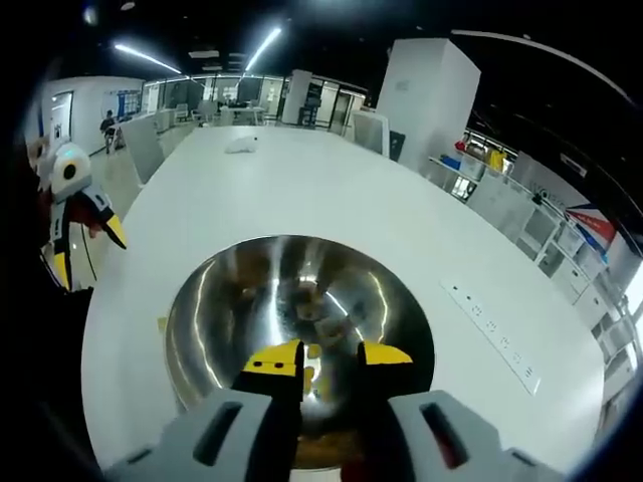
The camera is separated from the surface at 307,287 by 0.208 m.
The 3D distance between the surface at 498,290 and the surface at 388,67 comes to 3.617 m.
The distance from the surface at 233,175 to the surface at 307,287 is 0.485 m.
